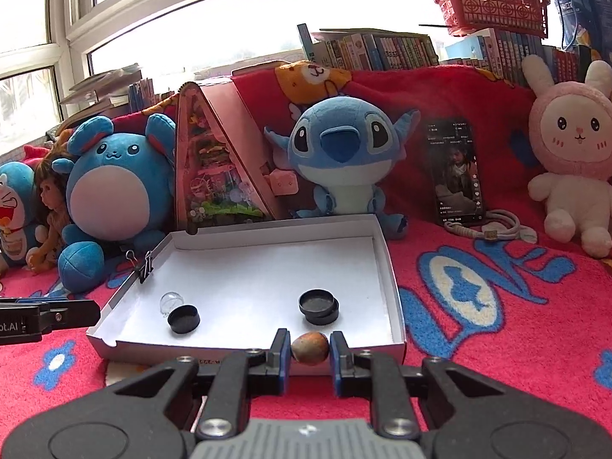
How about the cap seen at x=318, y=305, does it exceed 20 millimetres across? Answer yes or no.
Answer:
Yes.
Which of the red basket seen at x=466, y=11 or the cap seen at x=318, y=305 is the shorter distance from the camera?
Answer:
cap
